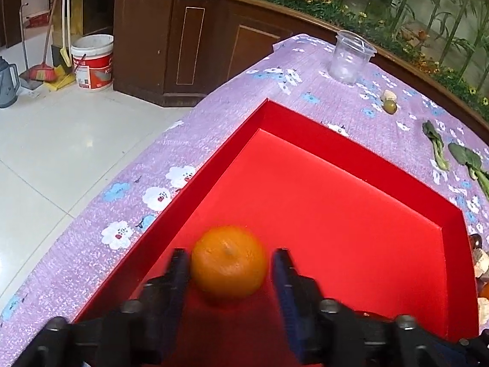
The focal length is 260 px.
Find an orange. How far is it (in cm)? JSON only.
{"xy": [228, 259], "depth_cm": 10.6}
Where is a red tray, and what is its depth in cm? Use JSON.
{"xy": [383, 245], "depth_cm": 18.4}
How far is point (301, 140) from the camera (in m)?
0.238
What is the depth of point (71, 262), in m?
0.127
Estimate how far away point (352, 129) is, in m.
0.303
